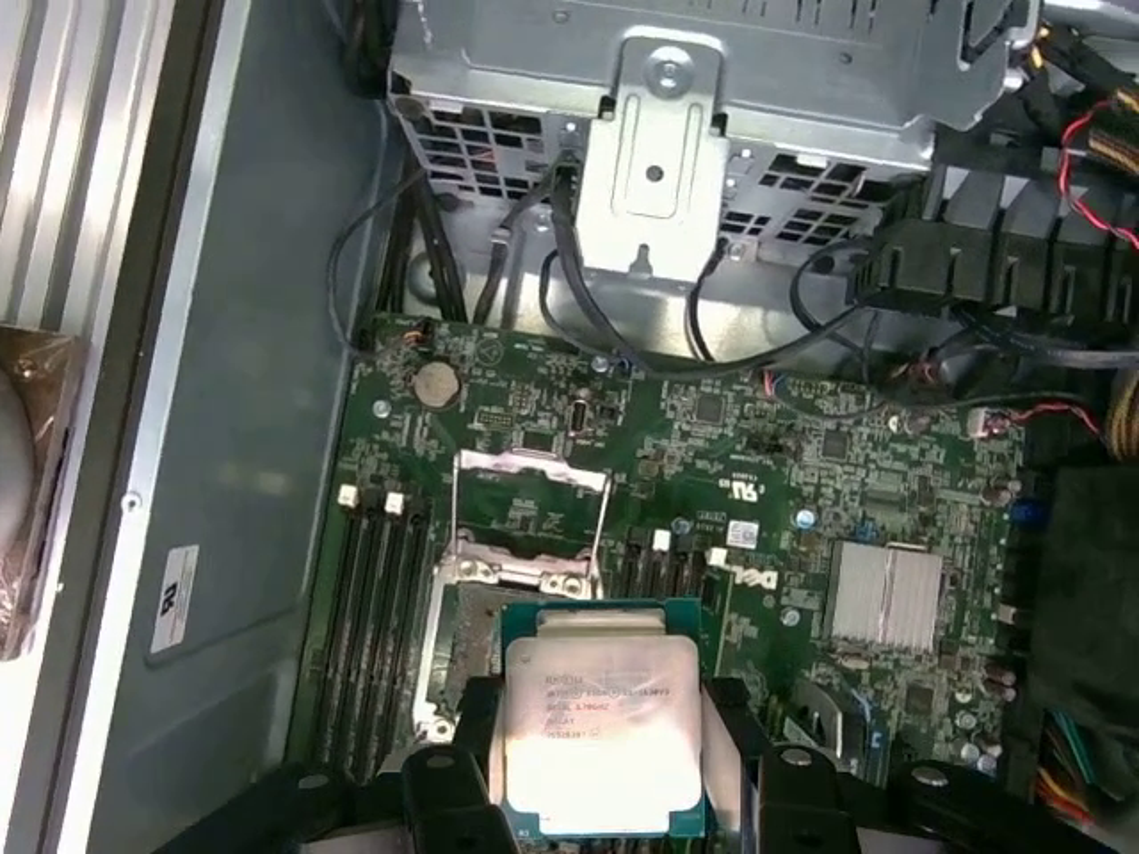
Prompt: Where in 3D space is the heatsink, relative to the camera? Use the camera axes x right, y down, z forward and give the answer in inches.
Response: (5.4, 2.7, 11.9)

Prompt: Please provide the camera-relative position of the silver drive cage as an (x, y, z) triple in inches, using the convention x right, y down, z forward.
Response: (1.3, -4.5, 9.6)

